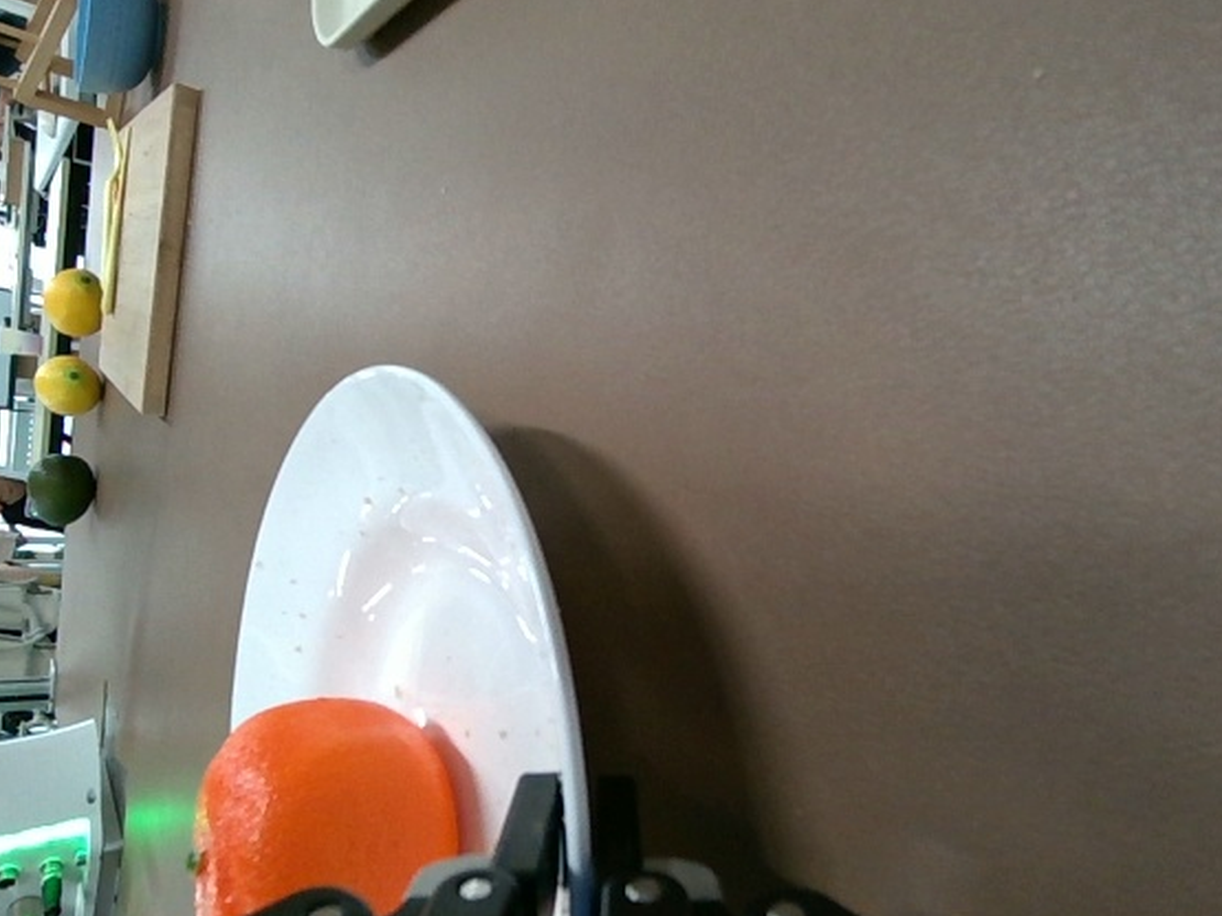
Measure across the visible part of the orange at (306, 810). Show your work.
Physical span: about 6.1 cm
Edge pixels: (196, 823), (458, 794)
Span in the image = sqrt((458 - 196)^2 + (823 - 794)^2) = 264 px
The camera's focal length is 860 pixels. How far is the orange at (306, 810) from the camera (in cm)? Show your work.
Distance = focal length * physical span / span in the image = 860 * 6.1 / 264 = 19.9 cm
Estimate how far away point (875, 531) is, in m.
0.134
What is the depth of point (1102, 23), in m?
0.110
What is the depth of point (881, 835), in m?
0.129
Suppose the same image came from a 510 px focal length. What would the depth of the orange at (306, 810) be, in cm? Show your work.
Distance = focal length * physical span / span in the image = 510 * 6.1 / 264 = 11.8 cm
